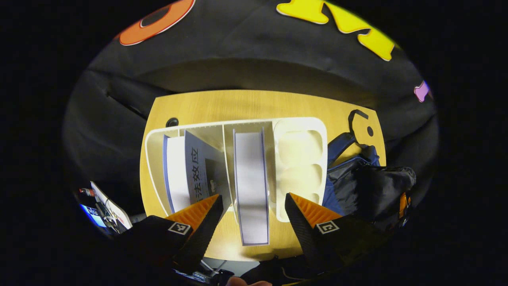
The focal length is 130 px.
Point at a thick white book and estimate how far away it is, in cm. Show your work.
Position in the image: (251, 182)
Endpoints: (235, 187), (267, 186)
Apparent span = √((267 − 235)² + (187 − 186)²) = 32 px
Physical span ≈ 3.3 cm
Distance = focal length × physical span ÷ apparent span = 130 × 3.3 ÷ 32 = 13.4 cm
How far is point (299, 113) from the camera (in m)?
0.409
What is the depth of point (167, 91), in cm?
39.1
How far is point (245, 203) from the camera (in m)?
0.118
